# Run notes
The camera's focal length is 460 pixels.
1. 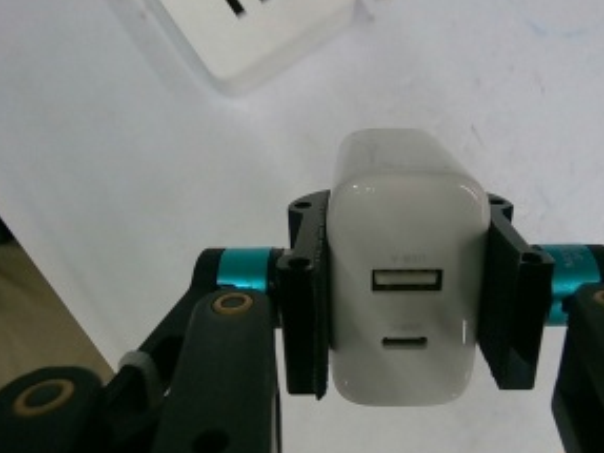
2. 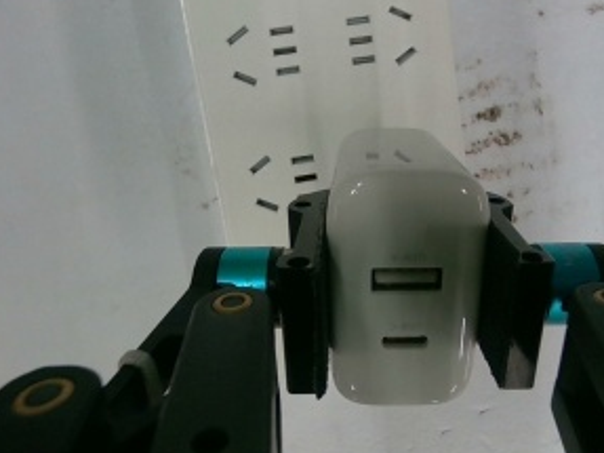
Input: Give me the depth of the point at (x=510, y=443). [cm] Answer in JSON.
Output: {"estimate_cm": 19.7}
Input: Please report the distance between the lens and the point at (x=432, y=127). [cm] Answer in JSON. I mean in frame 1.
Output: {"estimate_cm": 25.3}
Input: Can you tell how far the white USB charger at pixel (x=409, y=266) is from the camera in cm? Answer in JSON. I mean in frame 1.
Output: {"estimate_cm": 9.0}
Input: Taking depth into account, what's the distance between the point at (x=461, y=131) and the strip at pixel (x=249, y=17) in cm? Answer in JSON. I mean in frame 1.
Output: {"estimate_cm": 12.8}
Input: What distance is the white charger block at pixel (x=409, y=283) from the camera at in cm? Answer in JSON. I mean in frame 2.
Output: {"estimate_cm": 9.0}
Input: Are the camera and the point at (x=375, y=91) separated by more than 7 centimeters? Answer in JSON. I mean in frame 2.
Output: {"estimate": true}
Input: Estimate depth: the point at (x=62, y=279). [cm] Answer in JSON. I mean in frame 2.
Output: {"estimate_cm": 19.3}
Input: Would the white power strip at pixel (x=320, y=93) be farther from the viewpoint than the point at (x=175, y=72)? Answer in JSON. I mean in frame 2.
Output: {"estimate": false}
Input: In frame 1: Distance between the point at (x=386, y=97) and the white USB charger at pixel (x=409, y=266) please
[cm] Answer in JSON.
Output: {"estimate_cm": 18.5}
